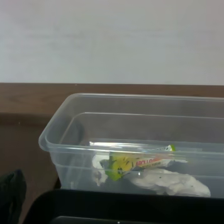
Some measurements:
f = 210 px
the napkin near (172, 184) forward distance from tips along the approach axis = 115mm.
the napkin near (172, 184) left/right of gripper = Right.
